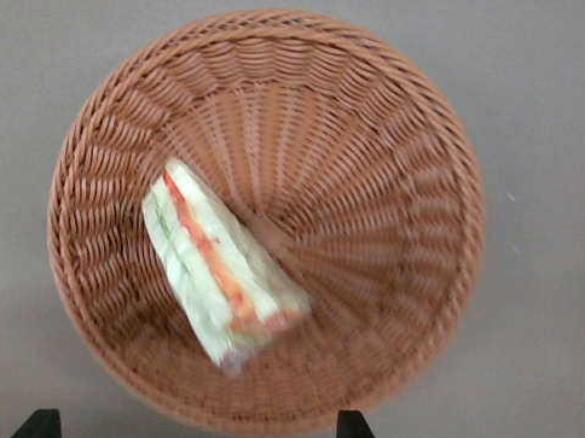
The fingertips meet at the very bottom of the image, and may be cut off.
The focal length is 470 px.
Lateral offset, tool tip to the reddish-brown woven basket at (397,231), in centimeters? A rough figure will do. right by 13
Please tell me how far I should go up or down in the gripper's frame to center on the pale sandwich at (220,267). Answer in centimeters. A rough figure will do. up by 3
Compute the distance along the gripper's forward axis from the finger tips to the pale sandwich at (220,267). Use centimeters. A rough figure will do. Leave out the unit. 11
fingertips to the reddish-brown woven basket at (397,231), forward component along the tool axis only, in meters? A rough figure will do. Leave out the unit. 0.20
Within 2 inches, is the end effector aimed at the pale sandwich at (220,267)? Yes
